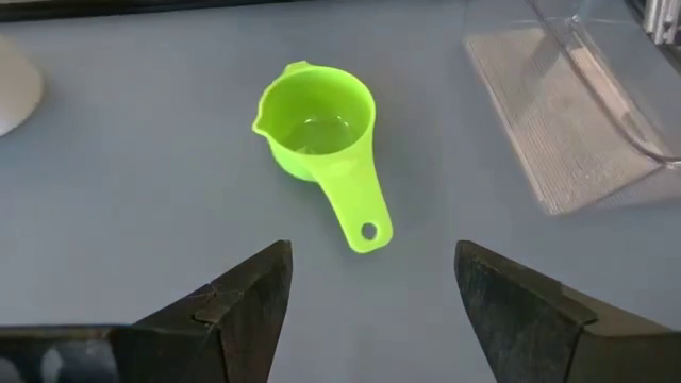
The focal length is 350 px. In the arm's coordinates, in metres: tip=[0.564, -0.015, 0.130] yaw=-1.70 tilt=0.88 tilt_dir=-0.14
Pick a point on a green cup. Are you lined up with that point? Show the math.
Green cup: pixel (320, 122)
Where the gripper would land if it went straight down: (359, 320)
Gap right in the image ≈ -0.026 m
Gap up in the image ≈ 0.140 m
Image right, in the arm's axes = (cos(yaw), sin(yaw)) = (cos(-1.70), sin(-1.70)) = (-0.129, -0.992)
Image up, in the arm's axes = (-sin(yaw), cos(yaw)) = (0.992, -0.129)
Move = gap right × image right + gap up × image up = -0.026 × (-0.129, -0.992) + 0.140 × (0.992, -0.129) = (0.142, 0.008) m
New position = tip + move = (0.564, -0.015) + (0.142, 0.008) = (0.706, -0.007) m
Length of the move = √(0.142² + 0.008²) = 0.142 m
Lined up (within 0.02 m)? 0.142 ≥ 0.02, so no
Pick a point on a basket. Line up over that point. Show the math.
Basket: pixel (575, 106)
Where the gripper would land if it went straight down: (359, 320)
Gap right in the image ≈ 0.180 m
Gap up in the image ≈ 0.162 m
Image right, in the arm's axes = (cos(yaw), sin(yaw)) = (cos(-1.70), sin(-1.70)) = (-0.129, -0.992)
Image up, in the arm's axes = (-sin(yaw), cos(yaw)) = (0.992, -0.129)
Move = gap right × image right + gap up × image up = 0.180 × (-0.129, -0.992) + 0.162 × (0.992, -0.129) = (0.137, -0.199) m
New position = tip + move = (0.564, -0.015) + (0.137, -0.199) = (0.701, -0.214) m
Length of the move = √(0.137² + (-0.199)²) = 0.242 m
Already lined up (within 0.02 m)? 0.242 ≥ 0.02, so no
